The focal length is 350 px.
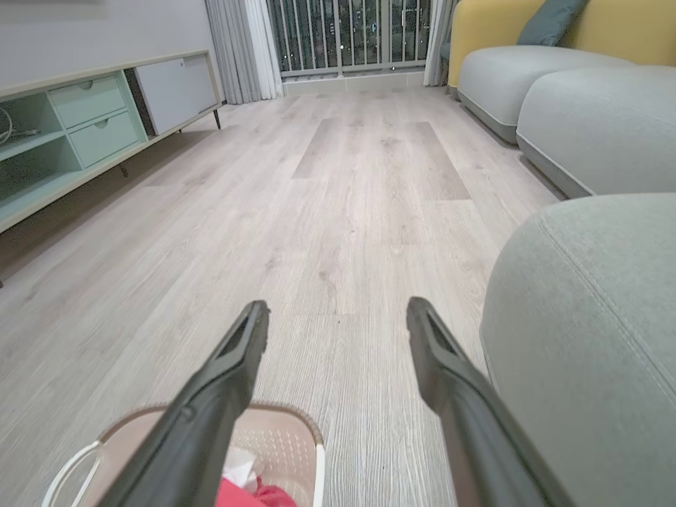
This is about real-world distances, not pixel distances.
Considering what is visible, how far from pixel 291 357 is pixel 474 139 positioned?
1.680 m

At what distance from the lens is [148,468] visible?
61mm

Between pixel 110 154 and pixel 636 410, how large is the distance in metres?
1.866

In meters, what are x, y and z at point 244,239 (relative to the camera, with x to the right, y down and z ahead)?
(-0.316, -0.045, 1.189)

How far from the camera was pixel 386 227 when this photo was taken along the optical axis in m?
1.180

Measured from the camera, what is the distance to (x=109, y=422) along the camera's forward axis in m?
0.639

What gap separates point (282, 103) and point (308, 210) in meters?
2.614

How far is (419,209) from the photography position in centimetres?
126.0

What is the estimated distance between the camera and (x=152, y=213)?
1458mm

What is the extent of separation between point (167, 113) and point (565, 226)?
6.888 feet

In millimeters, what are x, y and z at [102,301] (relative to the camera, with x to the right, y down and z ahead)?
(-660, 134, 969)

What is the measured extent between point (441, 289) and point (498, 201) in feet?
1.849

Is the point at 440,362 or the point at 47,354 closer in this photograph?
the point at 440,362

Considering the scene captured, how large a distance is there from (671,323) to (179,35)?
3.327m

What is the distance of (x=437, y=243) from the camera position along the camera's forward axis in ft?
3.482

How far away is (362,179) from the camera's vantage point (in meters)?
1.577

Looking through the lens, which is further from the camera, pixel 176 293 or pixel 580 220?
pixel 176 293

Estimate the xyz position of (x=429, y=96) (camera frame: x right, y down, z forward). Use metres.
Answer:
(0.817, -1.399, 3.132)

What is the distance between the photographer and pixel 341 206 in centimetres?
134.3

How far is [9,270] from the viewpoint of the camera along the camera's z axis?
3.858 feet

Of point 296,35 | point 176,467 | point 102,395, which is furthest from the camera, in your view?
point 296,35

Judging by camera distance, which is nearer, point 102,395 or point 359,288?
point 102,395

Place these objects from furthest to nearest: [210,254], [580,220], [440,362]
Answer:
[210,254] → [580,220] → [440,362]
